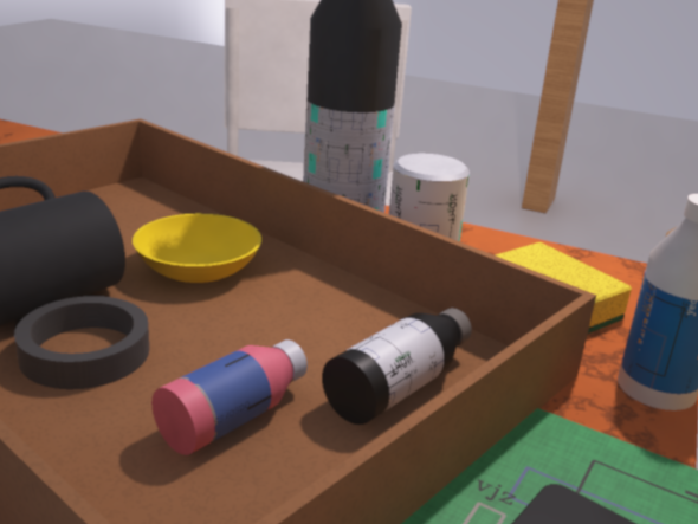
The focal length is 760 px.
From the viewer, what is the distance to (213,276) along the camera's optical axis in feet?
2.269

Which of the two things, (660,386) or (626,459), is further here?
(660,386)

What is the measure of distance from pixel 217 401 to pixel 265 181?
1.166ft

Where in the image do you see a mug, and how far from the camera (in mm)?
(38, 252), 601 mm

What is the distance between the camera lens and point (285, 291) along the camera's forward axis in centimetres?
71.2

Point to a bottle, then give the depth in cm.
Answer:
(678,310), 55.4 cm

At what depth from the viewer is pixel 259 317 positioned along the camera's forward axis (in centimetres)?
66.6

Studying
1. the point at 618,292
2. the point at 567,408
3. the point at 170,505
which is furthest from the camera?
the point at 618,292

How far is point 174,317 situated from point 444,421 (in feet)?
0.955

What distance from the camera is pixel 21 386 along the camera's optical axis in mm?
555

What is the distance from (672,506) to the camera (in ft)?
1.606

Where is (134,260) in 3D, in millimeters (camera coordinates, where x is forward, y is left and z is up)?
(748, 210, 1)

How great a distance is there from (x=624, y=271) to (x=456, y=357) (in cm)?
28.0

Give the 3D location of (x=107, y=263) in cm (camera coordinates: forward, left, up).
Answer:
(64.6, 20.5, -0.1)

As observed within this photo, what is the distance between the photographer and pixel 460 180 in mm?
719

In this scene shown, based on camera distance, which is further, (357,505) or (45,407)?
(45,407)

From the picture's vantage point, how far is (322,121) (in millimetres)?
733

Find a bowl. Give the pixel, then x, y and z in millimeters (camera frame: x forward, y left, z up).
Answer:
(196,246), at (770, 153, 16)

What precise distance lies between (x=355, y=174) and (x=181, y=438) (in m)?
0.343

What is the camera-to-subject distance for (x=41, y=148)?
84.4 centimetres
